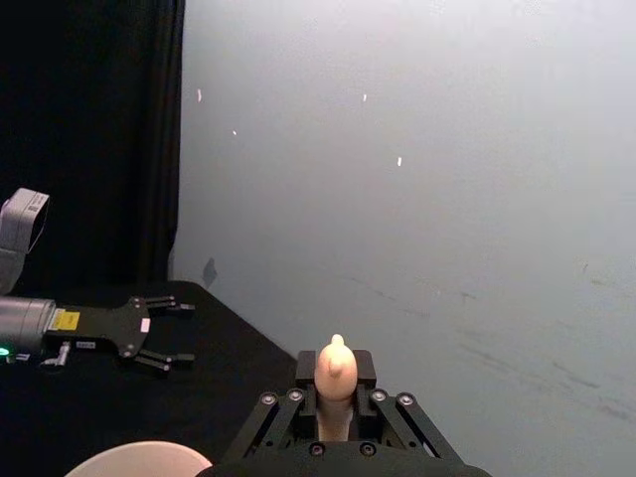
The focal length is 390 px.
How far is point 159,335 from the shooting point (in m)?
0.693

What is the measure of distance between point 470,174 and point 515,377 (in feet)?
0.742

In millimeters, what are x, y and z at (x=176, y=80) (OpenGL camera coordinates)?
(-355, 403, -992)

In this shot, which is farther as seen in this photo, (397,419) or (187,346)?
(187,346)

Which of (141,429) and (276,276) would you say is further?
(276,276)

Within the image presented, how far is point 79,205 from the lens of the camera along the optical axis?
37.26 inches

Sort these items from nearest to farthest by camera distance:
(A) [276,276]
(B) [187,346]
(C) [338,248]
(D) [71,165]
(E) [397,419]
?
(E) [397,419], (C) [338,248], (B) [187,346], (A) [276,276], (D) [71,165]

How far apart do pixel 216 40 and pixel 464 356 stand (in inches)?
31.98

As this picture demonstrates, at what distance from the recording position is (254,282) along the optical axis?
78.3 cm

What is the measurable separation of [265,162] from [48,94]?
53.9 cm

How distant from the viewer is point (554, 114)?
378 millimetres

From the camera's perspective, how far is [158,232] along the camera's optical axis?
104.3 cm

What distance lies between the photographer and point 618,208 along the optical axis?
1.125ft

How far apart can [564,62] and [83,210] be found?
39.46 inches

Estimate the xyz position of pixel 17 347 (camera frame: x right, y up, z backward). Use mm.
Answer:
(-295, -108, -384)

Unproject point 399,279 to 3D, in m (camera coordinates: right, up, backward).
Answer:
(0.112, -0.054, -0.521)

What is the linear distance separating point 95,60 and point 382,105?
741 millimetres

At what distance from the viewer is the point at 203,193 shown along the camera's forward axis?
93.6 centimetres

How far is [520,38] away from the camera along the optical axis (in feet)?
1.305

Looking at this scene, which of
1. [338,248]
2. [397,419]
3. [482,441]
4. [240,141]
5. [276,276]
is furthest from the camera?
[240,141]

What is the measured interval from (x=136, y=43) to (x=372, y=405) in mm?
1074

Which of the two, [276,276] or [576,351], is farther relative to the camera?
[276,276]

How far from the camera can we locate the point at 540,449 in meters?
0.398
